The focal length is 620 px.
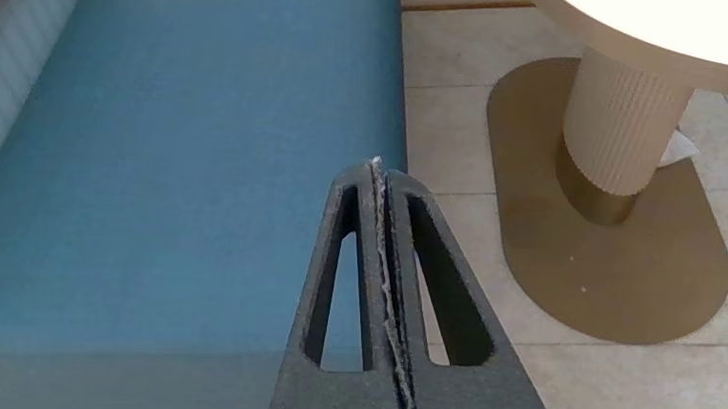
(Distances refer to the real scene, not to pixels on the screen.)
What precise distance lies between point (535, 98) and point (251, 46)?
0.746m

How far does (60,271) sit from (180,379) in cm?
16.1

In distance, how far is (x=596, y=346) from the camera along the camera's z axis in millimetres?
995

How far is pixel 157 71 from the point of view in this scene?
0.783 m

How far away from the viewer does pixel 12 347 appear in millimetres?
547

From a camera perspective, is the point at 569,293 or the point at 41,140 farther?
the point at 569,293

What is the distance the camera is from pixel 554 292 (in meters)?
1.054

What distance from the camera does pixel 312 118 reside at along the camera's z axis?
0.711 metres

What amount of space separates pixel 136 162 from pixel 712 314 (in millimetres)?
909

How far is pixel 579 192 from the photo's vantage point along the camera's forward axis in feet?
3.724

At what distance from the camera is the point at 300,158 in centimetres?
67.2

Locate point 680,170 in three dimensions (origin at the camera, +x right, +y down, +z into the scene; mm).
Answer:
(593, -65, 1213)

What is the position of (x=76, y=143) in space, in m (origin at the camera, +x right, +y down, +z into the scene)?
(-0.342, -0.072, 0.705)

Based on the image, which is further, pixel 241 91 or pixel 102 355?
pixel 241 91

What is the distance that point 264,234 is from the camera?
2.003ft

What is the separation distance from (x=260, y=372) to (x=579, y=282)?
677mm

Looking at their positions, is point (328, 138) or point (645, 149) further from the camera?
point (645, 149)
